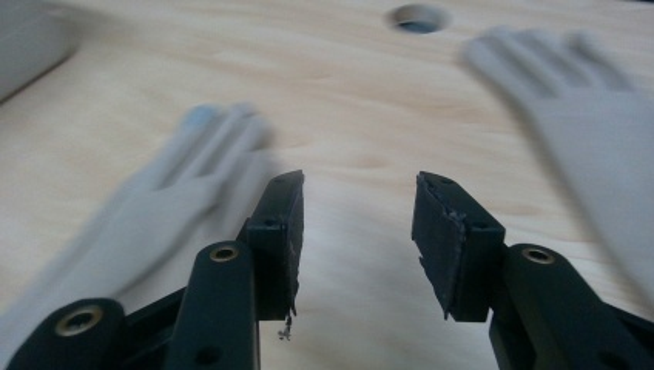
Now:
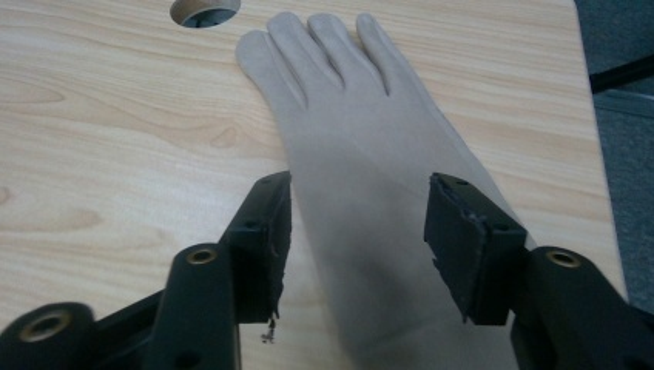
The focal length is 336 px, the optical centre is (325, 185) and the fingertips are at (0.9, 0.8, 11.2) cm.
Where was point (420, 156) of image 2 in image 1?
out of view
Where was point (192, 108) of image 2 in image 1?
[430, 92]
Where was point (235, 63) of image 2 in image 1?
[461, 62]
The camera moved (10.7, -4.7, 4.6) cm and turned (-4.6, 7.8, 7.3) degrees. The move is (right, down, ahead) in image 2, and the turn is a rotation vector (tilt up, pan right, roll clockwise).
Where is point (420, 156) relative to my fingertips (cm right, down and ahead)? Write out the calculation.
Same point in image 1: out of view, so can't triangulate
Depth ≈ 14.5 cm
Right of the camera = (x - centre x) × depth / focal length = (420 - 325) × 14.5 / 336 = 4.1 cm
Down from the camera = (y - centre y) × depth / focal length = (156 - 185) × 14.5 / 336 = -1.3 cm
From the fingertips = (right, down, depth) - fingertips = (4.1, -1.3, 14.5) - (0.9, 0.8, 11.2) = (3.2, -2.1, 3.3) cm
Is that point where the fingertips would close? no
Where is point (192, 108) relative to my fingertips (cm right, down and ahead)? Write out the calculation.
Same point in image 1: (430, 92)
Lens distortion: small
Without the rotation = (430, 92) rotated by (4.6, -7.8, -7.3) degrees = (370, 56)
Shift in x = 370 - 192 = 178 px
Pixels from centre = 370 - 325 = 45 px
Depth = (focal length × move right - pixels from centre × move ahead) / shift = (336 × 10.7 - 45 × 4.6) / 178 = (3595.2 - 207) / 178 = 3388.2 / 178 = 19.0 cm
Right of the camera = (x - centre x) × depth / focal length = (192 - 325) × 19.0 / 336 = -7.5 cm
Down from the camera = (y - centre y) × depth / focal length = (108 - 185) × 19.0 / 336 = -4.4 cm
From the fingertips = (right, down, depth) - fingertips = (-7.5, -4.4, 19.0) - (0.9, 0.8, 11.2) = (-8.4, -5.2, 7.8) cm
Is that point where the fingertips would close? no
